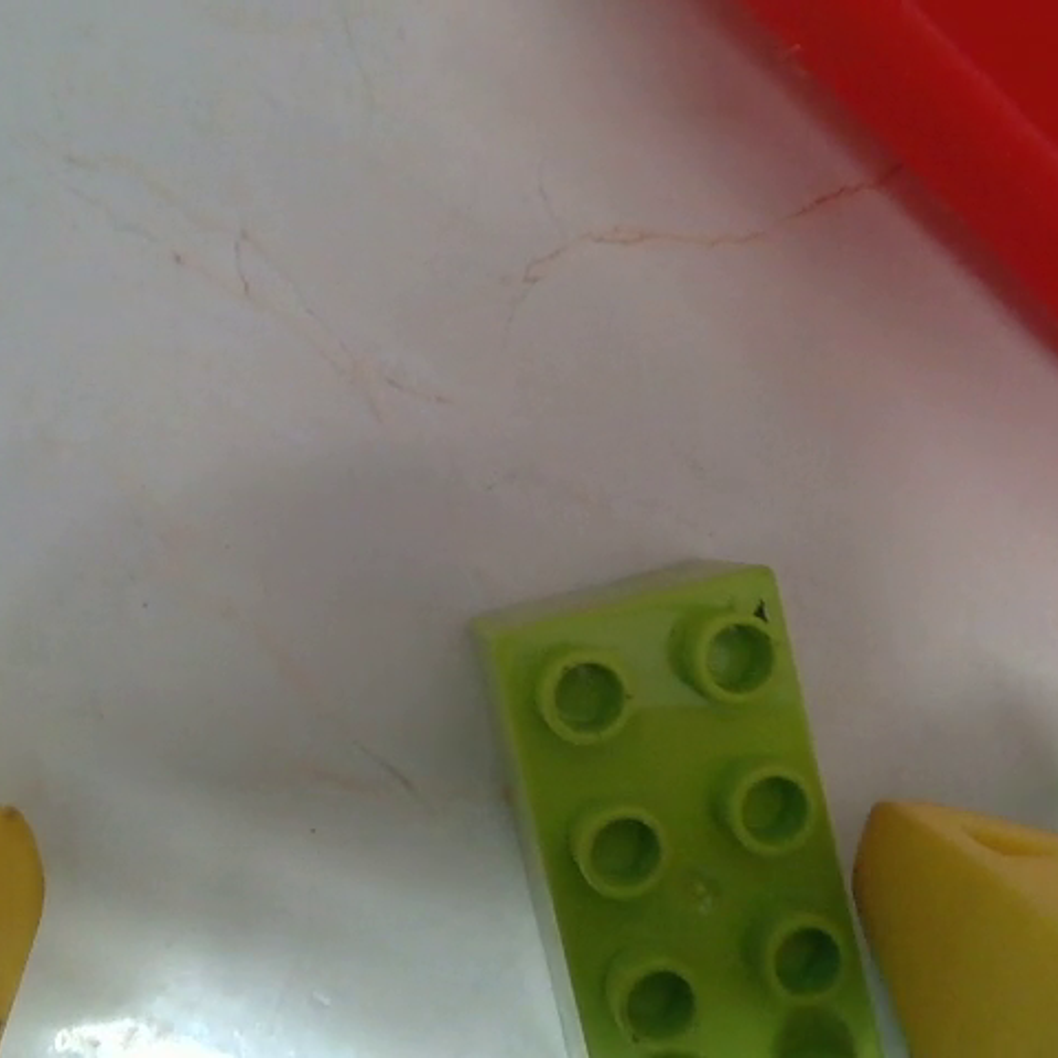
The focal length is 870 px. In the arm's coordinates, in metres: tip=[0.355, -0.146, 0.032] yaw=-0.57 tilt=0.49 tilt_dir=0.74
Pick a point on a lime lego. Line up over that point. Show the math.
Lime lego: pixel (684, 818)
Spot straight below the gripper: (427, 807)
Gap right in the image ≈ 0.024 m
Gap up in the image ≈ 0.005 m
Image right, in the arm's axes = (cos(yaw), sin(yaw)) = (cos(-0.57), sin(-0.57)) = (0.842, -0.540)
Image up, in the arm's axes = (-sin(yaw), cos(yaw)) = (0.540, 0.842)
Move = gap right × image right + gap up × image up = 0.024 × (0.842, -0.540) + 0.005 × (0.540, 0.842) = (0.023, -0.009) m
New position = tip + move = (0.355, -0.146) + (0.023, -0.009) = (0.378, -0.155) m
Distance to move = √(0.023² + (-0.009)²) = 0.025 m
Lined up before moving (within 0.02 m)? 0.025 ≥ 0.02, so no
